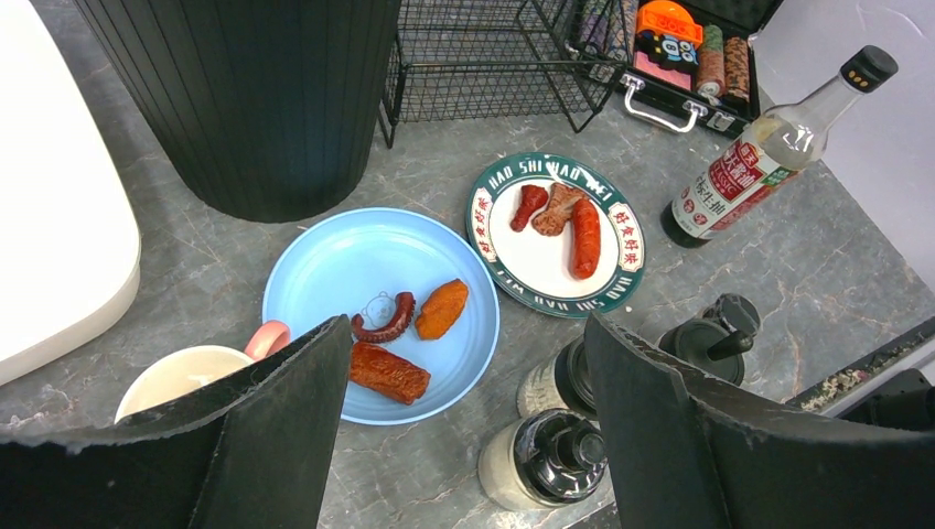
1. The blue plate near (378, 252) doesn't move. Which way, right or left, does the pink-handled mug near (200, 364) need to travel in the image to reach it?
right
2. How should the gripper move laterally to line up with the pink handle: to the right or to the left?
left
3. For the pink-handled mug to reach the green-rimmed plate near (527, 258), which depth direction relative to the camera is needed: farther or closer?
farther
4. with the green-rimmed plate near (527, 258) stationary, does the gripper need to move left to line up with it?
no
